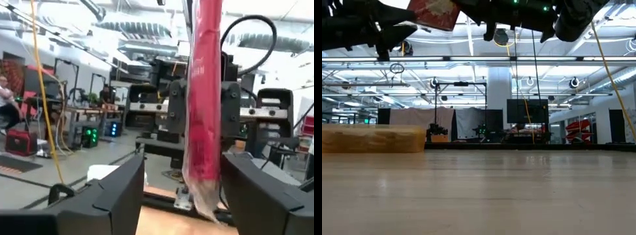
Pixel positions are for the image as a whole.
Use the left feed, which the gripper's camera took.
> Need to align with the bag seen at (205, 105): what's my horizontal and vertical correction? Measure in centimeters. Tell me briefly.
0.9 cm to the right and 3.0 cm up.
